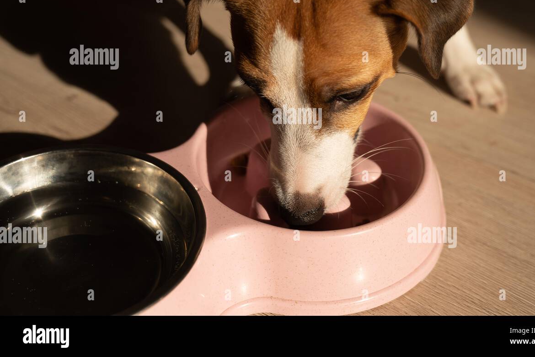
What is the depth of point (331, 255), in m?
0.62
